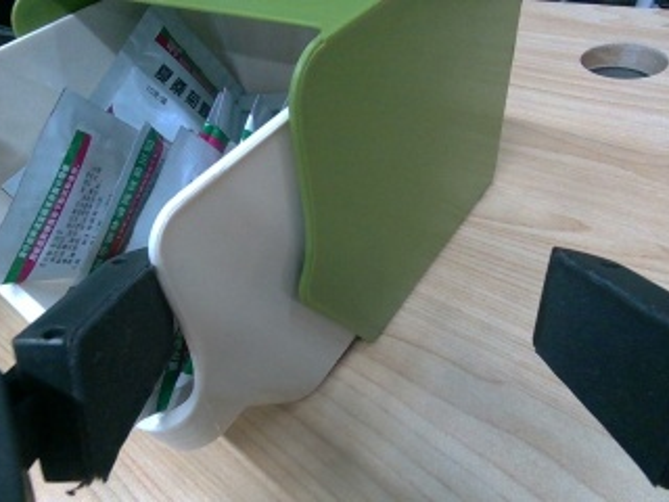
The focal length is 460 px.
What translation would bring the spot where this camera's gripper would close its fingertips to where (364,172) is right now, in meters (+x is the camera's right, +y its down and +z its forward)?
(0.006, -0.029, 0.017)

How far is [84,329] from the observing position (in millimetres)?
59

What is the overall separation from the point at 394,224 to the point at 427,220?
31 mm

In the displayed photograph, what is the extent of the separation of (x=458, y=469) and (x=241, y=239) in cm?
11.6

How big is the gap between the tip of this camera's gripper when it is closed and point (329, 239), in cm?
1.7

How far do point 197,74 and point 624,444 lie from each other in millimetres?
187

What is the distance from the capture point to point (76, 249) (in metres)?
0.158

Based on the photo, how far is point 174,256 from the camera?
0.259 feet

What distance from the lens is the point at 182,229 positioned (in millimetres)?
78

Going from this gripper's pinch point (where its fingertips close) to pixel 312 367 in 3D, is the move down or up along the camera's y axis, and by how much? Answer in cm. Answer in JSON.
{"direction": "down", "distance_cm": 3.6}

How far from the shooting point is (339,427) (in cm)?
16.9

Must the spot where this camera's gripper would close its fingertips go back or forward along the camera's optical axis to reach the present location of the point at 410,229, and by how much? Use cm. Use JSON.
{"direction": "forward", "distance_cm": 6.2}

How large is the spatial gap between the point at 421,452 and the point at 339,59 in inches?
5.14

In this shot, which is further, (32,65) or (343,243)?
(32,65)

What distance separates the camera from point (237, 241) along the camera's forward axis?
0.090 meters

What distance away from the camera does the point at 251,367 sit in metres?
0.121

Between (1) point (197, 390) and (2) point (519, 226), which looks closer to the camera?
(1) point (197, 390)

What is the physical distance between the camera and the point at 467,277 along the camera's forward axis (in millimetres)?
208

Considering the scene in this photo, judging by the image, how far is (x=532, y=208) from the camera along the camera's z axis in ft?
0.759

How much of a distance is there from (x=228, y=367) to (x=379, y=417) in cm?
8.3

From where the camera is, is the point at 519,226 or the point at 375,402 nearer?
the point at 375,402

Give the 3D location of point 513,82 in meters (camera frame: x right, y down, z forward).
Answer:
(0.120, -0.113, 0.311)

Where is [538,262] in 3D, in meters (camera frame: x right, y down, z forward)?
(0.091, 0.005, 0.209)

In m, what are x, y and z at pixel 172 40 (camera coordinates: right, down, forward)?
(-0.066, -0.086, 0.181)

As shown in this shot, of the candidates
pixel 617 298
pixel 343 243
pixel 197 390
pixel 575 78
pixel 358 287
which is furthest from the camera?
pixel 575 78

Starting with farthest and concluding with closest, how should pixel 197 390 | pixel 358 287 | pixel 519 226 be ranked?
1. pixel 519 226
2. pixel 358 287
3. pixel 197 390
